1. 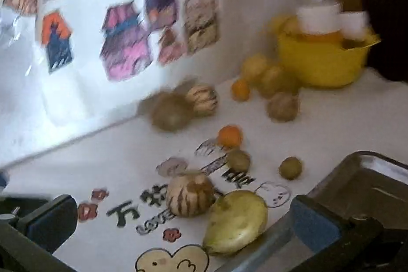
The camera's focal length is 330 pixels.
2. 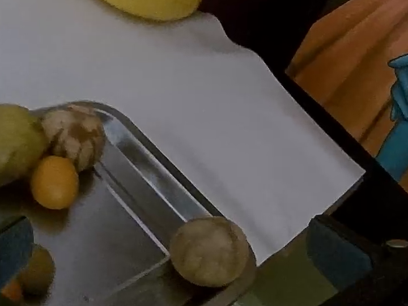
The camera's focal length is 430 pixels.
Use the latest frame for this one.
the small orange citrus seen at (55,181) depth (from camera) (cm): 27
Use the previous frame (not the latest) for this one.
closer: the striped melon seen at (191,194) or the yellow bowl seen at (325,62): striped melon
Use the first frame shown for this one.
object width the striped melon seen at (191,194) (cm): 5
